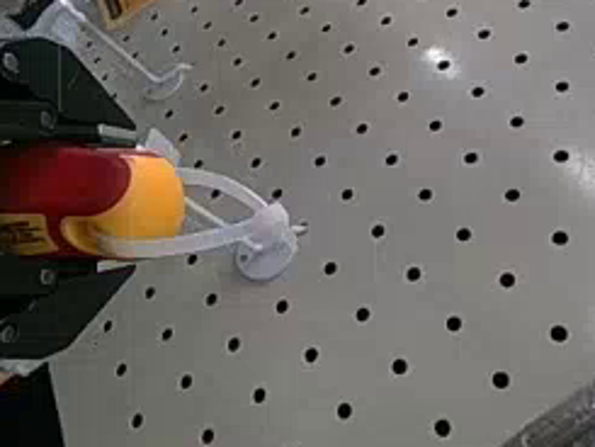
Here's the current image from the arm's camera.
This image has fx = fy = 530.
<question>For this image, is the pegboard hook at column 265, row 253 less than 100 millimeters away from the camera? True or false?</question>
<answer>false</answer>
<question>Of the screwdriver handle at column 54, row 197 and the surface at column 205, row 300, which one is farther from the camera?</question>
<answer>The surface at column 205, row 300, it's more distant.</answer>
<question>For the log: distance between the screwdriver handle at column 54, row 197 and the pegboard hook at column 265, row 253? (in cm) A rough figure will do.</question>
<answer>16 centimeters or so.</answer>
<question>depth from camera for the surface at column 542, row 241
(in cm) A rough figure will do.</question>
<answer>22 centimeters from the camera.</answer>
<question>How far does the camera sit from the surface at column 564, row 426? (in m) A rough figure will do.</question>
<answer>Somewhere near 0.10 meters.</answer>
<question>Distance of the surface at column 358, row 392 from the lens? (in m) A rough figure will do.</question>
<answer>I'd estimate 0.22 meters.</answer>
